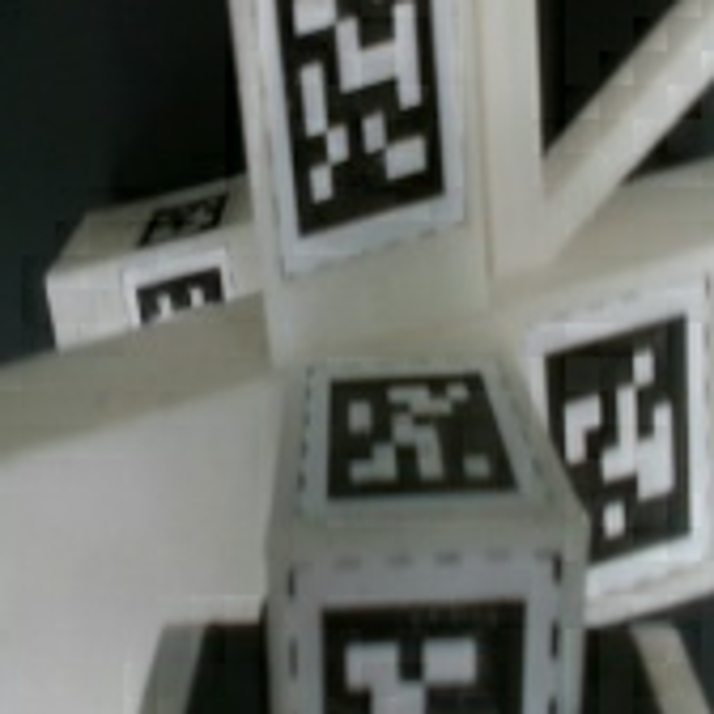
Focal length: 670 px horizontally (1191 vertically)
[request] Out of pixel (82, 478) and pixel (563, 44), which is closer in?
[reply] pixel (82, 478)
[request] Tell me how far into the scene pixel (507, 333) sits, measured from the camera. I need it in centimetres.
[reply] 9.3 cm
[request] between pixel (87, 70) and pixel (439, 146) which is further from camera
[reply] pixel (87, 70)
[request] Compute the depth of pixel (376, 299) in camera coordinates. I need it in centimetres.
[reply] 9.6 cm
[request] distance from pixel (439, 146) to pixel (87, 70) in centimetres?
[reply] 12.4 cm
